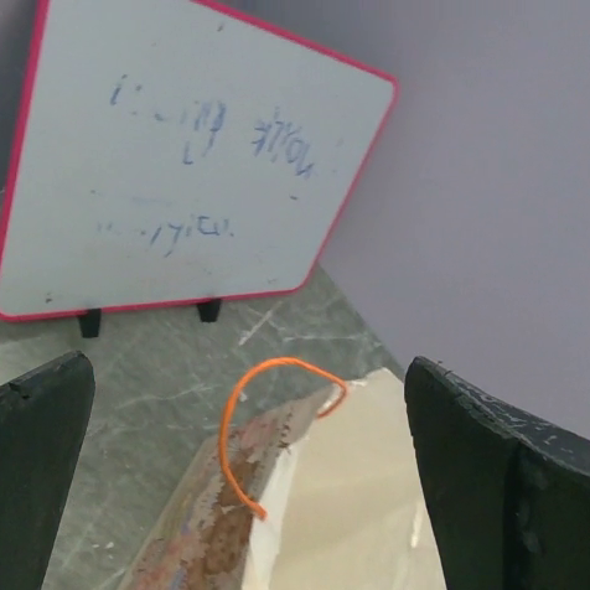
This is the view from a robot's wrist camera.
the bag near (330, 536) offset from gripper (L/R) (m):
right 0.060
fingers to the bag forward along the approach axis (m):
0.057
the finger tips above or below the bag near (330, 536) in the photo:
above
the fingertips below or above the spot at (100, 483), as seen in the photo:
above
